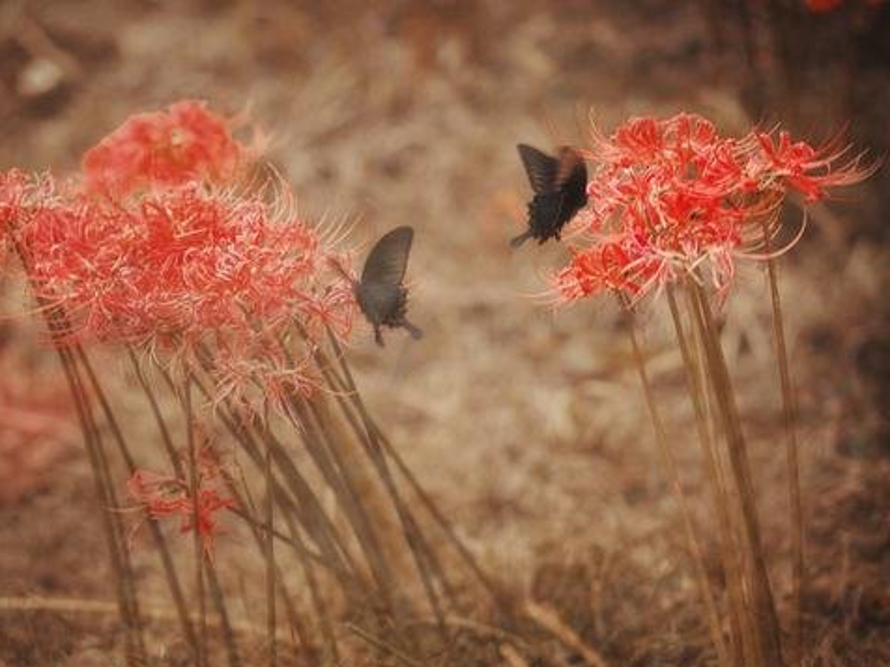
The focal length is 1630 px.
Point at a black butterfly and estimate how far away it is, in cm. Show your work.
Position in the image: (386, 284)
Edge pixels: (382, 344), (389, 232)
Apparent size = sqrt((389 - 382)^2 + (344 - 232)^2) = 112 px
Physical size ≈ 8.4 cm
Depth = focal length * physical size / apparent size = 1630 * 8.4 / 112 = 122.2 cm
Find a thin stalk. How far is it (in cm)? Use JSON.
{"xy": [791, 486], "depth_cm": 128.3}
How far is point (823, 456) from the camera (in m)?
1.73
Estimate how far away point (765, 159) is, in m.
1.16
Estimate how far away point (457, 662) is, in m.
1.40
